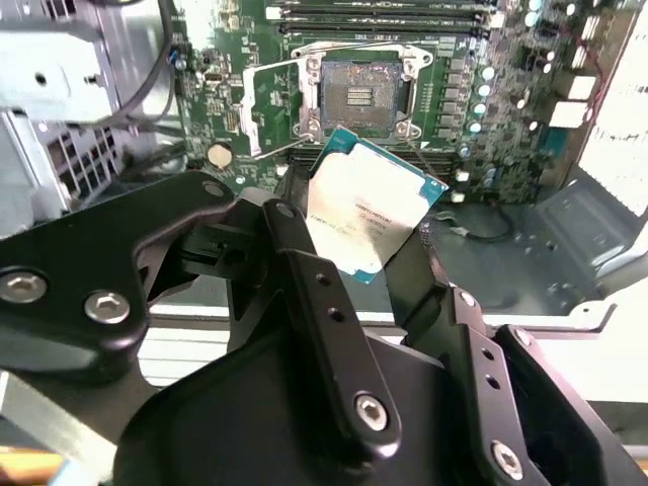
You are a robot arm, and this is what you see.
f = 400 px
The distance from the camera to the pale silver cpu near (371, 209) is 14.5 cm.
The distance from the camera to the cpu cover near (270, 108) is 31.5 cm.
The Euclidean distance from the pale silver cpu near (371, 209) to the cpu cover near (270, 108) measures 20.2 cm.
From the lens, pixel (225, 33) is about 28.5 cm away.
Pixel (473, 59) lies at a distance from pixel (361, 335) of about 27.9 cm.
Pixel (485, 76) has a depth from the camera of 28.9 cm.
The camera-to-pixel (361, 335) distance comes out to 7.7 cm.
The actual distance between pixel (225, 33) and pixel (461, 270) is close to 23.9 cm.
